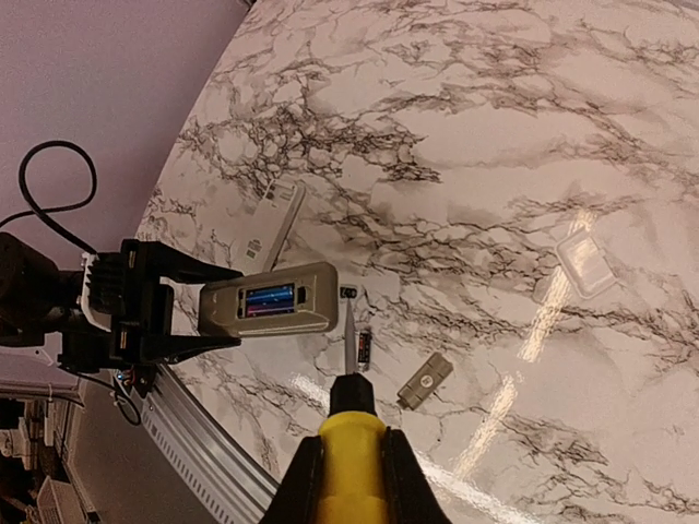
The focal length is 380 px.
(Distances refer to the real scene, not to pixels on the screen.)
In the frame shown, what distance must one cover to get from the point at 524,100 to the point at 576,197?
0.380ft

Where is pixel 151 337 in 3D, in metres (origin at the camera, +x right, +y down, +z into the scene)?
(-0.144, 0.060, 0.258)

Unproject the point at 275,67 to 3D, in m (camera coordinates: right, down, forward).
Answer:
(-0.107, -0.314, 0.556)

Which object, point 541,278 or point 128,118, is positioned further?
point 128,118

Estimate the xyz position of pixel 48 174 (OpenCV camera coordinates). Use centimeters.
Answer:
(-55.0, -16.0, 54.9)

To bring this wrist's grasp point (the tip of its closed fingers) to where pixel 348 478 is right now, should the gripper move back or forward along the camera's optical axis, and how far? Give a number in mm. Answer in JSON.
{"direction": "back", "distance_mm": 20}

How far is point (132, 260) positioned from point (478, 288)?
298mm

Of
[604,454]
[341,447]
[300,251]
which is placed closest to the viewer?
[341,447]

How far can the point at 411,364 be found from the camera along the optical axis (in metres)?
0.341

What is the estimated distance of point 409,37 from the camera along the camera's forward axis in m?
0.426

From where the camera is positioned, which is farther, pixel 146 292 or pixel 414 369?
pixel 414 369

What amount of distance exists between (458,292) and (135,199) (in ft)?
2.230

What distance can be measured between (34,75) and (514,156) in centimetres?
76.0

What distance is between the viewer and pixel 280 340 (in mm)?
427

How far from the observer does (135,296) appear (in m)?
0.267

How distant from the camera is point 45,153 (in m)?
0.531

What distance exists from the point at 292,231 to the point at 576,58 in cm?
38.6

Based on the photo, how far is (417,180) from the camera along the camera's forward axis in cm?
37.8

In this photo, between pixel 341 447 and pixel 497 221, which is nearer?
pixel 341 447

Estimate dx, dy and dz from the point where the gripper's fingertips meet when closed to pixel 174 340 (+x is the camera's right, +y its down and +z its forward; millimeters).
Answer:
(-130, 10, 171)

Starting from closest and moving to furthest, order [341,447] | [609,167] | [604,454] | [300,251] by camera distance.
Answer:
[341,447]
[604,454]
[609,167]
[300,251]

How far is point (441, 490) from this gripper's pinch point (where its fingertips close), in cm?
27.3

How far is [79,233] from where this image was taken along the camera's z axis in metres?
0.636

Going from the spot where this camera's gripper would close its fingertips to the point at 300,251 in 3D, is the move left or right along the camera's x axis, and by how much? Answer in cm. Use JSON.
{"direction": "left", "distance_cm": 4.9}

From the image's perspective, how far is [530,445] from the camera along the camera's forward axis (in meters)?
0.266

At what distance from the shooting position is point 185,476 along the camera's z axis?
18.45 inches

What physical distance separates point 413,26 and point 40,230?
0.727 metres
